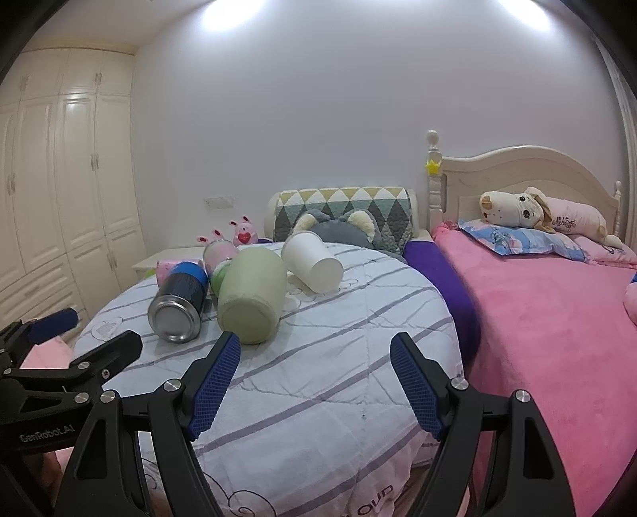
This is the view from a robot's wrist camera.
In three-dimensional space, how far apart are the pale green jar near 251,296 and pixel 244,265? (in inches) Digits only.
2.2

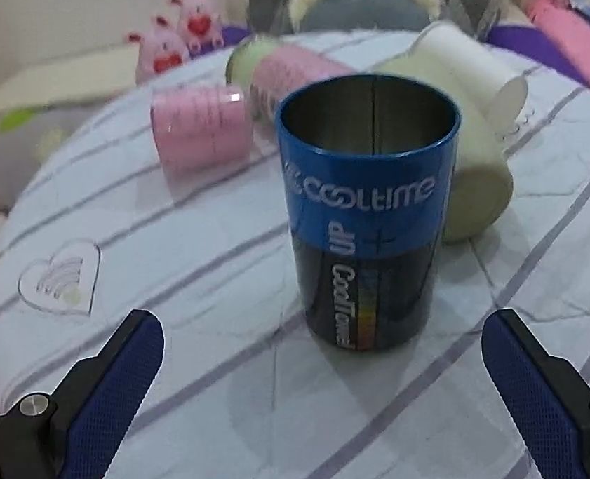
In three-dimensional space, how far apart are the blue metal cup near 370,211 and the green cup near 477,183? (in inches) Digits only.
3.9

